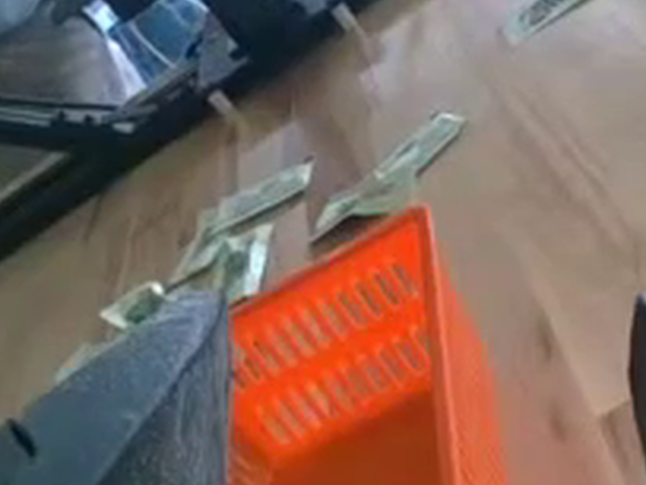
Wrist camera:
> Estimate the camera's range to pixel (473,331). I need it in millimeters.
In camera coordinates, pixel (473,331) has a depth of 338 mm.
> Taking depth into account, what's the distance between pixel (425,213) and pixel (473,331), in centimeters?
The distance of pixel (425,213) from pixel (473,331) is about 4.3 cm.
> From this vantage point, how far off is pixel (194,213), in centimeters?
Along the camera's viewing axis, pixel (194,213) is 61.2 cm out.
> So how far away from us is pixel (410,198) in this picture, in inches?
In this image, the depth of pixel (410,198) is roughly 18.4 in.
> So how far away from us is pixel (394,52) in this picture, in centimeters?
From where the picture was taken, pixel (394,52) is about 61.8 cm away.
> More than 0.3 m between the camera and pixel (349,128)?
yes
